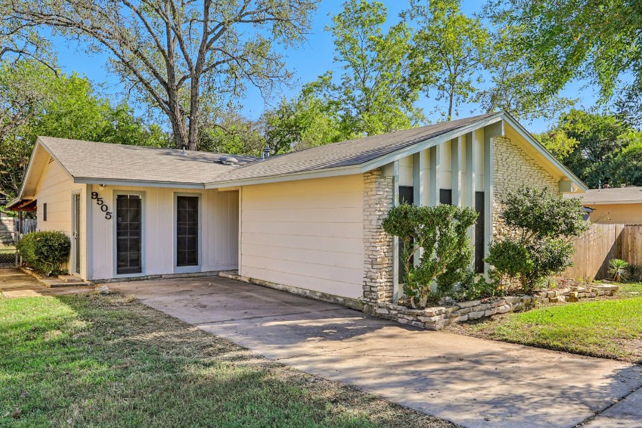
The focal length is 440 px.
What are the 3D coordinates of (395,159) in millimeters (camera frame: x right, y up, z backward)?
(1308, 945, -7883)

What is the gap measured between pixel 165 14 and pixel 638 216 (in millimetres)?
25058

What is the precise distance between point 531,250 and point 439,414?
6.51 m

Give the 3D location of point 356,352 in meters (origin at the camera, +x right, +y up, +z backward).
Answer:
(0.46, -1.80, -5.72)

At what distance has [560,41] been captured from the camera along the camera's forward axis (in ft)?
24.0

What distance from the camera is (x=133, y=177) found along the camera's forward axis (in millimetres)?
10536

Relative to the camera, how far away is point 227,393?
160 inches

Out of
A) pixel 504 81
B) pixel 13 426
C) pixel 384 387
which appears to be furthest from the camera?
pixel 504 81

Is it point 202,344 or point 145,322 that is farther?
point 145,322

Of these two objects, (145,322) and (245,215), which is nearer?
(145,322)

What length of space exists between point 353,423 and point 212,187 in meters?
9.04

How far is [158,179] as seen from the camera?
35.8 ft

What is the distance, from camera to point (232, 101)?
24.8 m

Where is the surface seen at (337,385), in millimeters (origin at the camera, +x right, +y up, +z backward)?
(171, -1754, -4472)

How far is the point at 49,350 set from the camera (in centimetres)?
518

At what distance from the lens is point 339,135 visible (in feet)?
89.5

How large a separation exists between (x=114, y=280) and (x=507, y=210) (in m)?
9.38

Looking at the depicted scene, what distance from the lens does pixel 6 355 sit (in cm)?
494

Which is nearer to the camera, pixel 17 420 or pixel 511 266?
pixel 17 420

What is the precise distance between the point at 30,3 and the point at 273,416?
22.3 meters

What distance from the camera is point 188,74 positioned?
23802mm

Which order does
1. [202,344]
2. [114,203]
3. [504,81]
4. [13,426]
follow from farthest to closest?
[504,81]
[114,203]
[202,344]
[13,426]

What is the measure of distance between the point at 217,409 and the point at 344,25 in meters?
26.5
